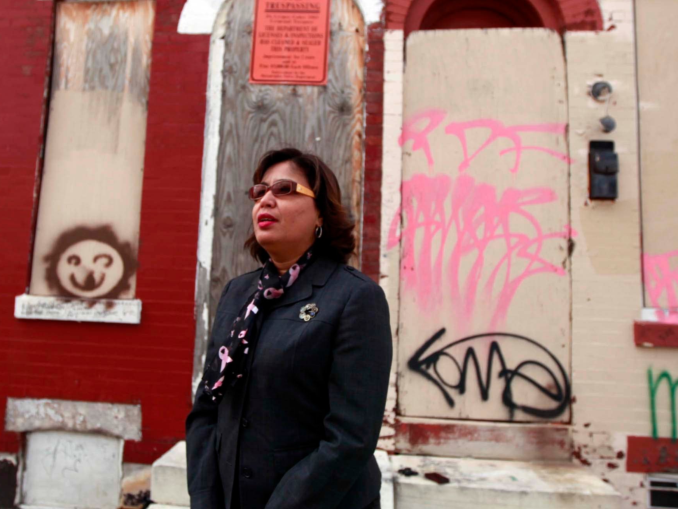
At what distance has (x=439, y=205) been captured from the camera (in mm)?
4403

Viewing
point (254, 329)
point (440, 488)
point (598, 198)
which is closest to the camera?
point (254, 329)

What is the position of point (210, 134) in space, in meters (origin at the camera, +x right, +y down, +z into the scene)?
(-1.00, -0.92, 4.49)

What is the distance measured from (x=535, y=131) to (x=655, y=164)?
876mm

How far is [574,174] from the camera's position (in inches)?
174

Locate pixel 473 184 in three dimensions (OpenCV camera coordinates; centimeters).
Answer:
(95, -51, 443)

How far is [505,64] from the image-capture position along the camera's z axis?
14.9ft

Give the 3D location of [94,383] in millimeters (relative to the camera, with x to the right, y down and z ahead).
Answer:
(-1853, 966, 4368)

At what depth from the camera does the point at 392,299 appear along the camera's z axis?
4.31 metres

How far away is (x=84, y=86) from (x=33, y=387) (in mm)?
2427

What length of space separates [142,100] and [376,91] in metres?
1.88

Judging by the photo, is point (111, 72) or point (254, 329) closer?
point (254, 329)

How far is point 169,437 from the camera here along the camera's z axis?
4308 mm

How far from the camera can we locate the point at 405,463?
13.2ft

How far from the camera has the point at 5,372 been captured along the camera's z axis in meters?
4.39

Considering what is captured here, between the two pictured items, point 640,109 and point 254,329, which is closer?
point 254,329

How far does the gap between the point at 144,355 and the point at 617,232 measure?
3.52 metres

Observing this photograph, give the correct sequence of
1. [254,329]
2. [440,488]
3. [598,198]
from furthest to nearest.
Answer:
[598,198] > [440,488] > [254,329]

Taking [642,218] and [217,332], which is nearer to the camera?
[217,332]

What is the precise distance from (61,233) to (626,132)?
4.31 metres

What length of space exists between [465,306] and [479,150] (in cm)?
114

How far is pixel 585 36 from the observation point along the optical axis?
4.52 metres

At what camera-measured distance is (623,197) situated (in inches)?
173
